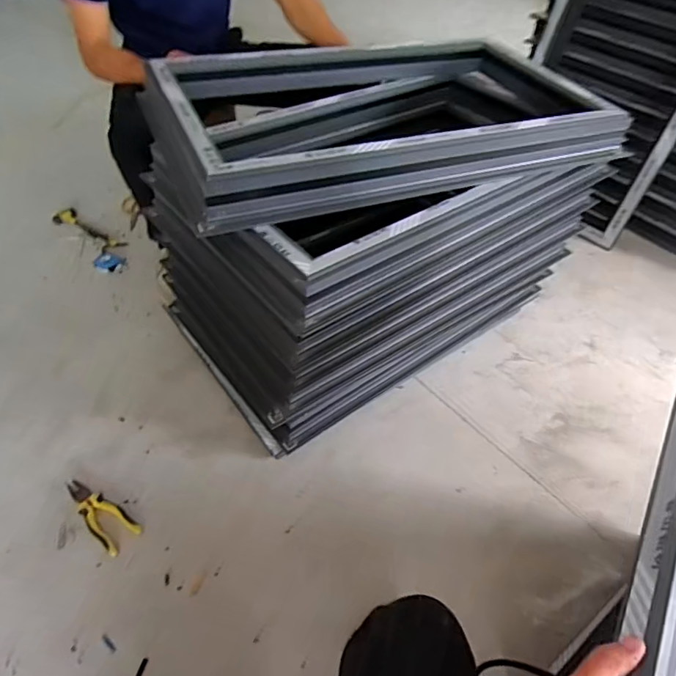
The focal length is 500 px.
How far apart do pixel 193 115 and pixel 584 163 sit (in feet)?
2.640

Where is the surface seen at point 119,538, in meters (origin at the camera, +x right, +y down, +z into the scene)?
(-0.420, 0.386, 0.954)

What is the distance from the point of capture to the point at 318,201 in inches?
33.99

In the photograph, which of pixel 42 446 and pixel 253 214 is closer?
pixel 253 214

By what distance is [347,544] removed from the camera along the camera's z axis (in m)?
0.992

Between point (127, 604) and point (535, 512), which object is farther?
point (535, 512)

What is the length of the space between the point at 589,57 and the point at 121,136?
5.021 feet

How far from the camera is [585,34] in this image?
64.66 inches

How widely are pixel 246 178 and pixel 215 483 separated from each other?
650mm

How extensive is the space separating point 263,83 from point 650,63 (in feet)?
4.391

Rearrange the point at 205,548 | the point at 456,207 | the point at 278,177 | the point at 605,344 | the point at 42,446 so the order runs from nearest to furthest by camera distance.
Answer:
the point at 278,177
the point at 456,207
the point at 205,548
the point at 42,446
the point at 605,344

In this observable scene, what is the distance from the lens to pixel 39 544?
92.4 cm

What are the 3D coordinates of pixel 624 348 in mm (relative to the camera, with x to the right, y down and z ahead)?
(830, 31, 1438)

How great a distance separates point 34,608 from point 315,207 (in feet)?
2.791

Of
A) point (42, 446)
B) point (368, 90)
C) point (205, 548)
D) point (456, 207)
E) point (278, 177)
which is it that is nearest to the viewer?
point (278, 177)

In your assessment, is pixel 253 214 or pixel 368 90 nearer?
pixel 253 214

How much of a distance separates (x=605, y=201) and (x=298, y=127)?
1.205 meters

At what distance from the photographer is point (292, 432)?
1031 millimetres

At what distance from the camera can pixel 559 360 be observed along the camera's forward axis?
1398 mm

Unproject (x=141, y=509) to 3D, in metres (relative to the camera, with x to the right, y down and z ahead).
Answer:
(-0.396, 0.345, 0.999)

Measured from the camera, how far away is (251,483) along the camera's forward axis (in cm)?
107.5

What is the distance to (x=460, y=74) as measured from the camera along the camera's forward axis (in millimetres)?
1287

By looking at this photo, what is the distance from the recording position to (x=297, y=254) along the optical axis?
2.481 ft
